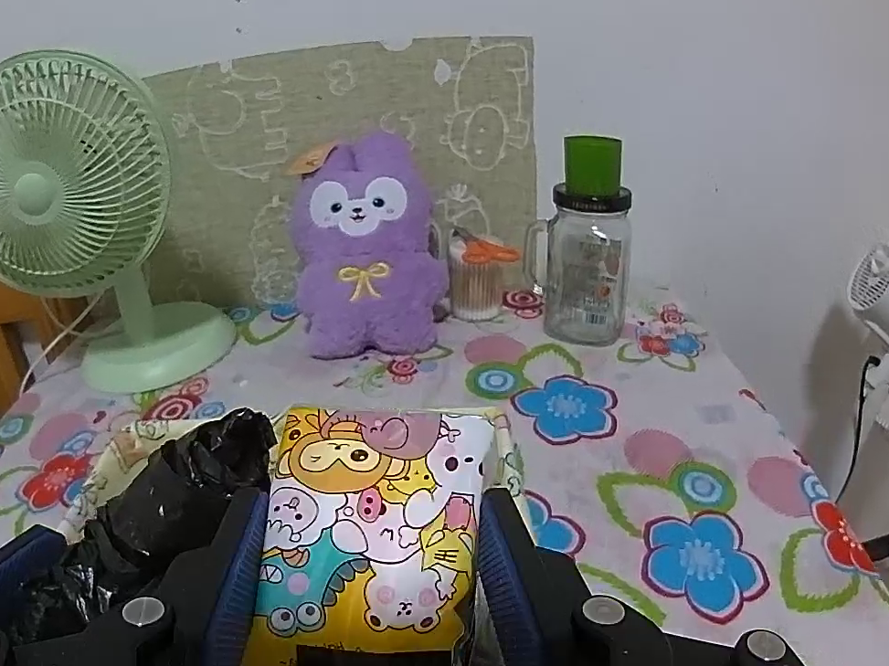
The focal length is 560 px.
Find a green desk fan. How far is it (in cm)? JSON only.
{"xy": [54, 153], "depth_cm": 35.7}
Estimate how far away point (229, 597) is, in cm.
8.4
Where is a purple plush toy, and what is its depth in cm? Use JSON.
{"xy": [368, 285], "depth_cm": 49.3}
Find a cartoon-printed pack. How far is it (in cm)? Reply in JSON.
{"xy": [364, 598], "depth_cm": 10.0}
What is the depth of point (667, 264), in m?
0.598
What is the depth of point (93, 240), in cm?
40.2
